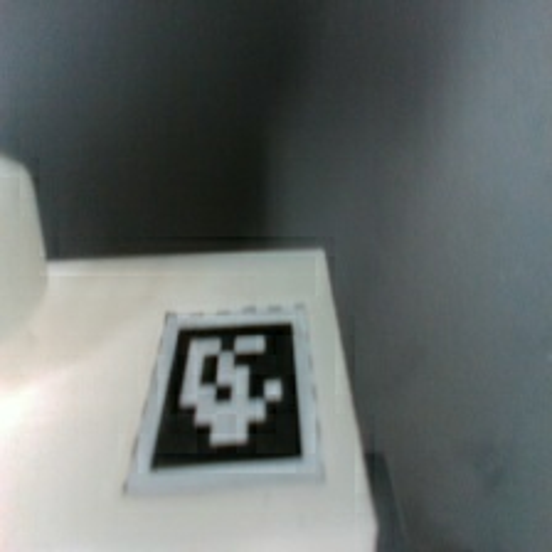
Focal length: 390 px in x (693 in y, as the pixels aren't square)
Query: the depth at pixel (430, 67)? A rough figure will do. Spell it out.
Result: ten centimetres
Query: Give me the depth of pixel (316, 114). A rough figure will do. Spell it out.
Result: eleven centimetres
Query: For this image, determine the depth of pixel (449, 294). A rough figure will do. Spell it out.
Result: twelve centimetres
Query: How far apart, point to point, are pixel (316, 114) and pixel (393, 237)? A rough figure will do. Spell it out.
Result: three centimetres
